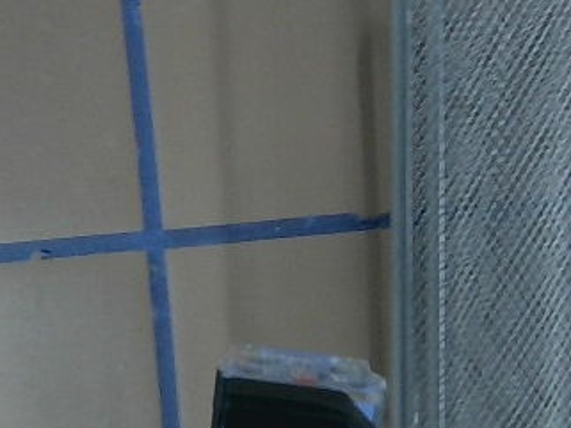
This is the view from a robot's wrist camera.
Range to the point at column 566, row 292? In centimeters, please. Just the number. 43.0
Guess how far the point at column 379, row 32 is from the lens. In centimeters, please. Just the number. 41.9
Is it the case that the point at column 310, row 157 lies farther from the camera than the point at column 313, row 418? Yes
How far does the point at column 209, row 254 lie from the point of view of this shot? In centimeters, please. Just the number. 42.8
